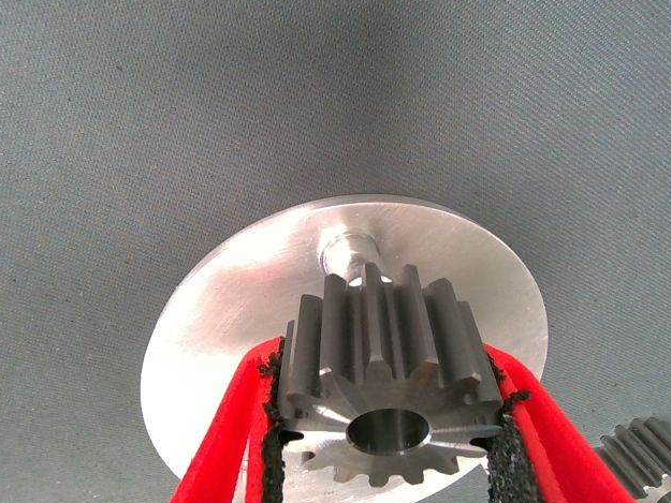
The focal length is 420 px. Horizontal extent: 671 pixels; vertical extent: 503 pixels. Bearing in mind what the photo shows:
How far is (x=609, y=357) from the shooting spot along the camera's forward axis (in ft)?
0.506

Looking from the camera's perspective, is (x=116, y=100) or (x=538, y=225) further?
(x=538, y=225)

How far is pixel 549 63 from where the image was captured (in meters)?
0.104

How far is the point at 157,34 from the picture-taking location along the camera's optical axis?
9.1 cm

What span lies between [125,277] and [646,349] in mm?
183

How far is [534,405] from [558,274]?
0.076 meters

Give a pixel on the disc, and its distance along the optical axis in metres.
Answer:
[224,316], 0.117 metres

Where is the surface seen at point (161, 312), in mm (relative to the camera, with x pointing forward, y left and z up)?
(121, 50, -18)

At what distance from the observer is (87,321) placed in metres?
0.118

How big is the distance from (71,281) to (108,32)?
0.064 metres

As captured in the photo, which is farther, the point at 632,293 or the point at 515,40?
the point at 632,293

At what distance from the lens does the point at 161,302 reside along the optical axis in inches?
4.70

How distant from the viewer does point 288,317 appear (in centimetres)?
12.1

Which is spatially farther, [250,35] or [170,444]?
[170,444]

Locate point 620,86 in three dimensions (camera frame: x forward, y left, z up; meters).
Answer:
(0.109, -0.076, 0.044)

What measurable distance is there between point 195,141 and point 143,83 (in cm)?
1.6

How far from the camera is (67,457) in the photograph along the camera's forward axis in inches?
5.48

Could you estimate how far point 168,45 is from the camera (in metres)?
0.092
